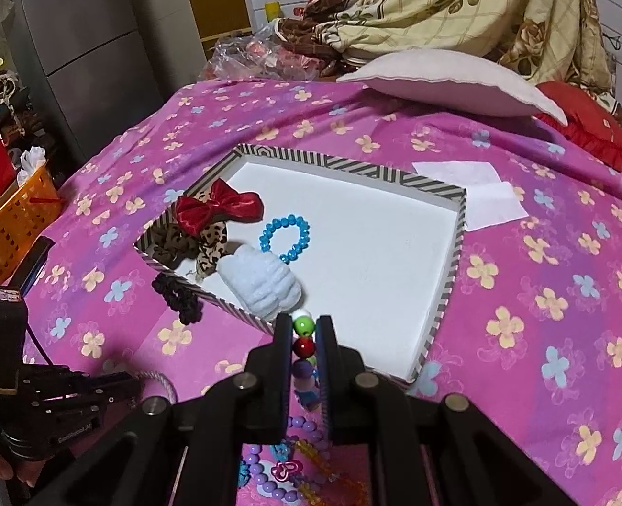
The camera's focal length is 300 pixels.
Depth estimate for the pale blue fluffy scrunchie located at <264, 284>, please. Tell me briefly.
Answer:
The pale blue fluffy scrunchie located at <264, 284> is at a depth of 24.0 centimeters.
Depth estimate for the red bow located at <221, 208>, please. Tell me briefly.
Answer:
The red bow located at <221, 208> is at a depth of 33.8 centimeters.
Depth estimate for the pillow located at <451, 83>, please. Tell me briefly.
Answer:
The pillow located at <451, 83> is at a depth of 39.0 centimeters.
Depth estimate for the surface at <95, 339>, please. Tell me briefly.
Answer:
The surface at <95, 339> is at a depth of 26.5 centimeters.
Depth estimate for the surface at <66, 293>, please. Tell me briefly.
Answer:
The surface at <66, 293> is at a depth of 31.6 centimeters.
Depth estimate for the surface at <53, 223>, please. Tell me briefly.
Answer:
The surface at <53, 223> is at a depth of 43.0 centimeters.
